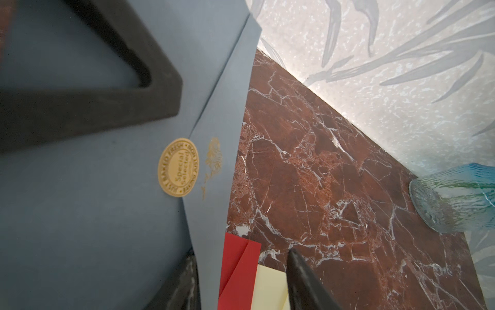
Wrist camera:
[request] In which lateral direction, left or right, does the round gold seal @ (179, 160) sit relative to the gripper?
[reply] left
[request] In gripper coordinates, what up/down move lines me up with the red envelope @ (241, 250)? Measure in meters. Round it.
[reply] 0.11 down
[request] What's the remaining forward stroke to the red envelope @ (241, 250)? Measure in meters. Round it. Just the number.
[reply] 0.08
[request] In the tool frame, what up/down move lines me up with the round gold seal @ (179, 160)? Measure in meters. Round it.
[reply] 0.05 up
